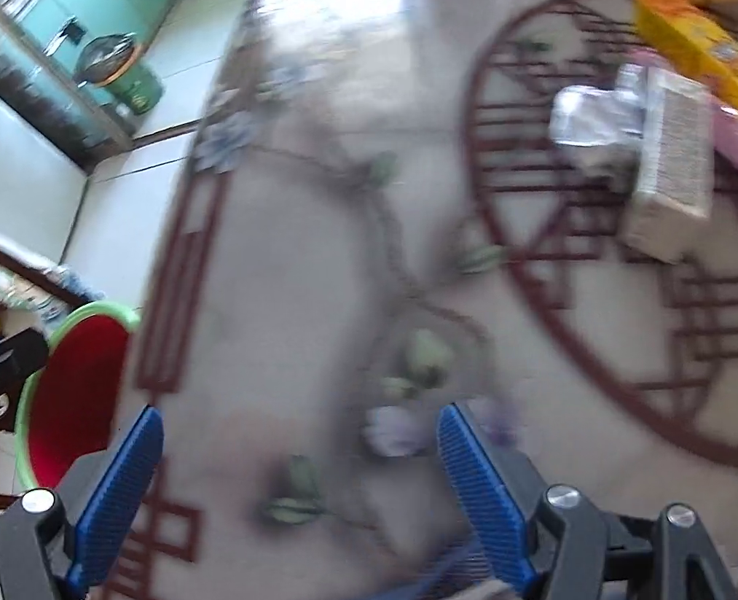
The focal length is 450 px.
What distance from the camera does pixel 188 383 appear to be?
273 mm

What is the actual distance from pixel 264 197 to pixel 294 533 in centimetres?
22.8

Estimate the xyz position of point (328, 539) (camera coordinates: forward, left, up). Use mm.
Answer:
(218, 18, -129)

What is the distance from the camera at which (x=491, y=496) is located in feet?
0.28

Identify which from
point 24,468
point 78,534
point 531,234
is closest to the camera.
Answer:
point 78,534

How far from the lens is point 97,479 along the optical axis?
0.08 meters

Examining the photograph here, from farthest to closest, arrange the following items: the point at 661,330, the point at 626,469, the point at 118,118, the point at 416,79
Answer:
1. the point at 118,118
2. the point at 416,79
3. the point at 661,330
4. the point at 626,469

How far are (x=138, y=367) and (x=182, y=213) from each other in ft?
0.42

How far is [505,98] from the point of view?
0.30m

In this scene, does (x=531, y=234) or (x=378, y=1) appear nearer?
(x=531, y=234)

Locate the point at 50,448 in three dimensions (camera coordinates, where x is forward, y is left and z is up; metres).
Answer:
(0.418, 0.375, -0.185)

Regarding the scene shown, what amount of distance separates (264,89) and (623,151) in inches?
11.89

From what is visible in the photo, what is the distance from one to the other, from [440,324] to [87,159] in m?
1.97

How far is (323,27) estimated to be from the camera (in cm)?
38.4

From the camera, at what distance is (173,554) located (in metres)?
0.23

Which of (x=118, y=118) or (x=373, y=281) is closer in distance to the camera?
(x=373, y=281)

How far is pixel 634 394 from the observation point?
208 mm

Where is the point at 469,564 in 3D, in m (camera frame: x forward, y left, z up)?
(0.198, -0.056, -0.134)

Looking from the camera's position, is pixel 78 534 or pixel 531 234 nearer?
pixel 78 534

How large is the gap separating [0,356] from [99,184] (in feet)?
5.98

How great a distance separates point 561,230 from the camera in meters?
0.25

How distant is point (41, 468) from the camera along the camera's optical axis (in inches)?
15.24

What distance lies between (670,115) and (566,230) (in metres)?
0.10
